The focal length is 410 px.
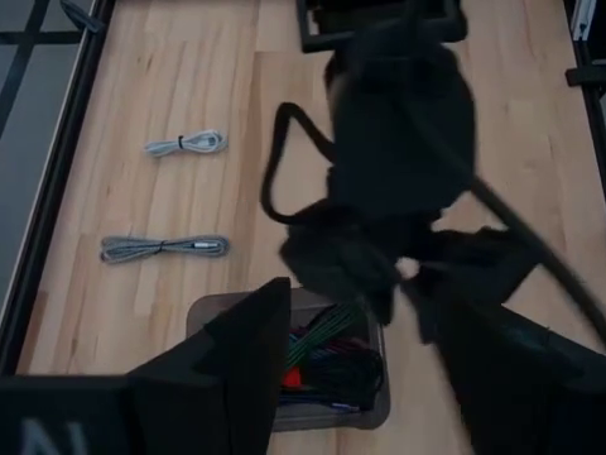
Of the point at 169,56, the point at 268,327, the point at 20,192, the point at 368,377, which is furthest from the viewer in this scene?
the point at 20,192

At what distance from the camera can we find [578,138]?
51.9 centimetres

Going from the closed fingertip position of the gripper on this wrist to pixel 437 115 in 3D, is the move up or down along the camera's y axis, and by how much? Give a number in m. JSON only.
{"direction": "up", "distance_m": 0.065}

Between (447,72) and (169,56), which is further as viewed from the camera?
(169,56)

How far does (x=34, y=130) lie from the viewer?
1.698 metres

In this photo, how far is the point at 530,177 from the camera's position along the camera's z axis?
20.07 inches

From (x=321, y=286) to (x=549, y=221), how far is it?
39.3 centimetres

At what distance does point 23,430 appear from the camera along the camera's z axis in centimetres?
3.6

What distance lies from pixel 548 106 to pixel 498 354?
591 millimetres

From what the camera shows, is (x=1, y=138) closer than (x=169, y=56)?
No

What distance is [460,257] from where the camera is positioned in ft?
0.726

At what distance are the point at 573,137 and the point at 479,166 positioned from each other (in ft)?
0.449

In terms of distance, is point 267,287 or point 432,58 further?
point 432,58

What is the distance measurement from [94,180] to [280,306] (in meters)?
0.585

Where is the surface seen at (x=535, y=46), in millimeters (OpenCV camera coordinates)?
(344, -268, 577)

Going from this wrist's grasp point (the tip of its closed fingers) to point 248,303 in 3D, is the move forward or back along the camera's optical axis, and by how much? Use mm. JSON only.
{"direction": "back", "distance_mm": 20}

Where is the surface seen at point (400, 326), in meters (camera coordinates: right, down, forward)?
(0.115, 0.116, 0.472)

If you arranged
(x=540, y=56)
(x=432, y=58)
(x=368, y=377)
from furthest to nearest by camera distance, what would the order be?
(x=540, y=56) → (x=368, y=377) → (x=432, y=58)

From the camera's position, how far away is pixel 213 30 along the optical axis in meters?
0.660

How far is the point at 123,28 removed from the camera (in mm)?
685

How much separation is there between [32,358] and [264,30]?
555mm

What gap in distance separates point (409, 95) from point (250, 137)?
1.466 feet

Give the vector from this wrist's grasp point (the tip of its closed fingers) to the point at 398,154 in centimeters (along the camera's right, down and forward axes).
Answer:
(2.2, -5.0, 6.0)

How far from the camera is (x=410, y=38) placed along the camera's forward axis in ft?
0.497

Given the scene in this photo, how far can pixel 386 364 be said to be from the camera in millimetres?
459

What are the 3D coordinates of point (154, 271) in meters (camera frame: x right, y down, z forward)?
(-0.187, 0.056, 0.533)

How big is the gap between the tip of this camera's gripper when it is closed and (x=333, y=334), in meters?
0.353
